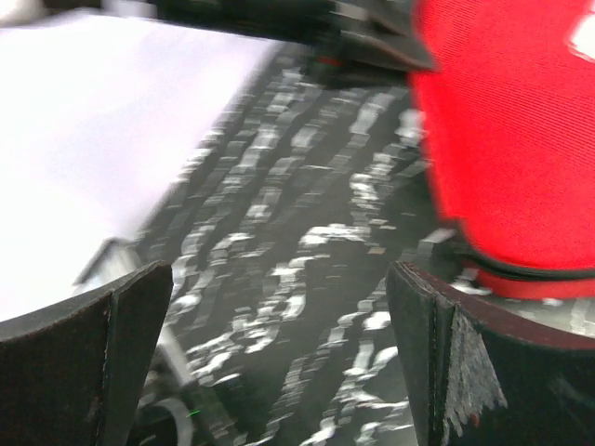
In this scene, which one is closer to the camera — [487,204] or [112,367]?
[112,367]

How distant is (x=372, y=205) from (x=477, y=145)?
5.40 inches

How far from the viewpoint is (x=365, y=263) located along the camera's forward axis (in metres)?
0.34

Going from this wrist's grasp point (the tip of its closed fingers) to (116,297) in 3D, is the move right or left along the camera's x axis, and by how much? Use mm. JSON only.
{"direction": "left", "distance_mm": 42}

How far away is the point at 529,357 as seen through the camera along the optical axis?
2.42 inches

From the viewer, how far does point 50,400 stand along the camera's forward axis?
0.240ft

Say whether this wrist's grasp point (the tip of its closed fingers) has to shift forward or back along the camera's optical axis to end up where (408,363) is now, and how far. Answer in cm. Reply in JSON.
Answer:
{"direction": "back", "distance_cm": 2.7}

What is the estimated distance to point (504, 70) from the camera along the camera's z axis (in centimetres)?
22.5

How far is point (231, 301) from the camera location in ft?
1.34

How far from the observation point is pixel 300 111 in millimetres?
439

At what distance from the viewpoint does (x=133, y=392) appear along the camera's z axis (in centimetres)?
11.2

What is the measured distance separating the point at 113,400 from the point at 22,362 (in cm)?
4.1

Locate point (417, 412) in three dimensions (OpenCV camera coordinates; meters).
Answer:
(0.038, 0.058, 0.114)

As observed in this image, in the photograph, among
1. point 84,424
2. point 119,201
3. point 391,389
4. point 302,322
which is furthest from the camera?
point 119,201

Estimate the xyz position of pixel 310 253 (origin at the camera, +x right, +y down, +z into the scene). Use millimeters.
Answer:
(12, 27, 374)

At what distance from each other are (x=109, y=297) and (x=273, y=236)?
306mm

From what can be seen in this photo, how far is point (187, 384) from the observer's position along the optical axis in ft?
1.33

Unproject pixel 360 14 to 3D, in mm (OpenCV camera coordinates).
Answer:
(41, -140, 240)

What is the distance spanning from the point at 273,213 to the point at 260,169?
6.5 centimetres

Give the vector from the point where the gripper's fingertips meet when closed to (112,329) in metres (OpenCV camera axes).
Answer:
(-0.042, 0.011, -0.051)

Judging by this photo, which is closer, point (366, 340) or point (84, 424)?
point (84, 424)

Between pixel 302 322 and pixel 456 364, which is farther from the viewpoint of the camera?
pixel 302 322

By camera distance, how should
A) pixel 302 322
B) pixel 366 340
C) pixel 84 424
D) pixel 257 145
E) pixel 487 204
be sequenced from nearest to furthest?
1. pixel 84 424
2. pixel 487 204
3. pixel 366 340
4. pixel 302 322
5. pixel 257 145

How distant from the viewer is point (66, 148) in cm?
45.2

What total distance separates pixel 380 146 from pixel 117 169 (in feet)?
1.19

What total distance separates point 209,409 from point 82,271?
33.1 centimetres

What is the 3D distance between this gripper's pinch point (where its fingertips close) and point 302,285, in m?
0.22
